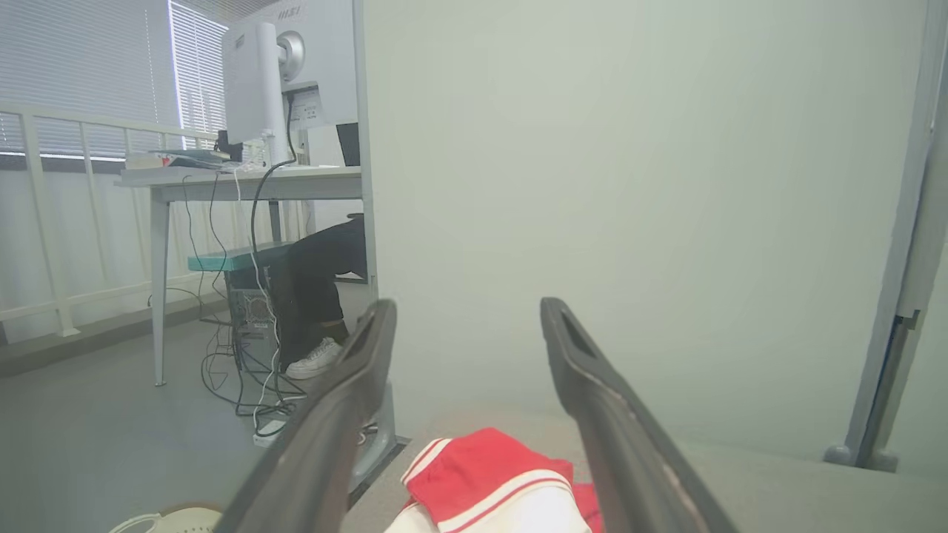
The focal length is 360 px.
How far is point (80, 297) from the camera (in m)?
1.781
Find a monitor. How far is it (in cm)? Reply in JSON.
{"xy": [256, 81], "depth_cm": 106.6}
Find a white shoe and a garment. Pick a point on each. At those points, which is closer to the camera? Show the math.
White shoe: at (314, 359), depth ≈ 154.3 cm
Garment: at (482, 474), depth ≈ 31.2 cm
Depths: 31.2 < 154.3
Closer: garment
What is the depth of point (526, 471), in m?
0.305
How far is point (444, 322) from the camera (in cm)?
85.3
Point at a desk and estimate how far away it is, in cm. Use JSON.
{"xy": [221, 182], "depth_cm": 105.8}
